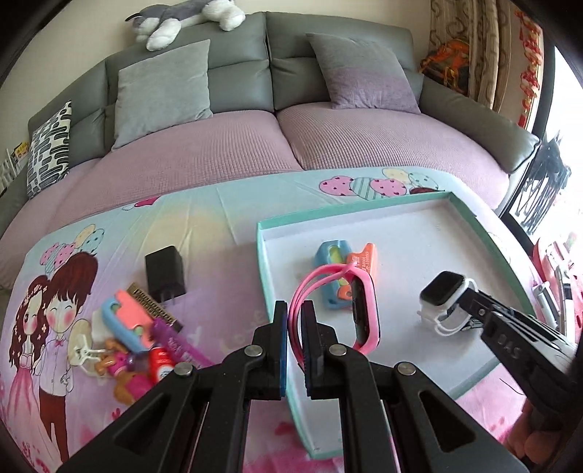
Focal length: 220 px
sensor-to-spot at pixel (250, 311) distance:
208 mm
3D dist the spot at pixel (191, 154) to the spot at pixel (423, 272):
505 mm
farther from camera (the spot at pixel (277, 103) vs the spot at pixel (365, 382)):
the spot at pixel (277, 103)
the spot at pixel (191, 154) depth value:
447 mm
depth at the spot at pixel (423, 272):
220 mm
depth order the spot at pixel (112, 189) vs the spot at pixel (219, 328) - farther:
the spot at pixel (112, 189)
